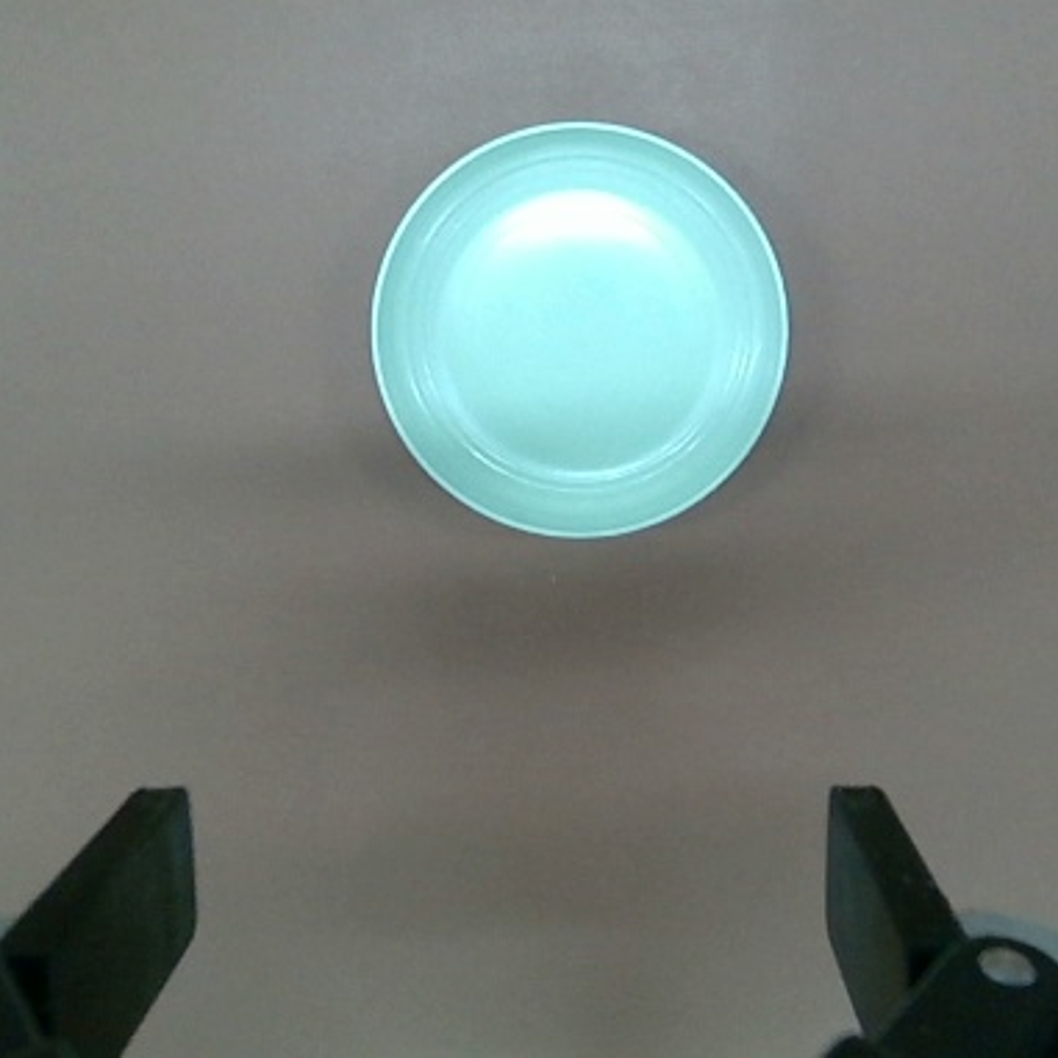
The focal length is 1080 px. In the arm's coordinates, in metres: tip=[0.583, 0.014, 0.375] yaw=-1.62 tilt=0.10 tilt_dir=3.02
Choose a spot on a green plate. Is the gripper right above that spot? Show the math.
Green plate: at (578, 331)
Spot straight below the gripper: (565, 387)
Offset right in the picture ~ 0.008 m
Offset up in the picture ~ 0.027 m
Picture right, in the arm's axes = (cos(yaw), sin(yaw)) = (cos(-1.62), sin(-1.62)) = (-0.049, -0.999)
Picture up, in the arm's axes = (-sin(yaw), cos(yaw)) = (0.999, -0.049)
Move = offset right * picture right + offset up * picture up = 0.008 * (-0.049, -0.999) + 0.027 * (0.999, -0.049) = (0.027, -0.009) m
Goal = tip + move = (0.583, 0.014) + (0.027, -0.009) = (0.610, 0.005) m
Distance to move = sqrt(0.027**2 + (-0.009)**2) = 0.028 m
Lined up (within 0.02 m)? 0.028 >= 0.02, so no
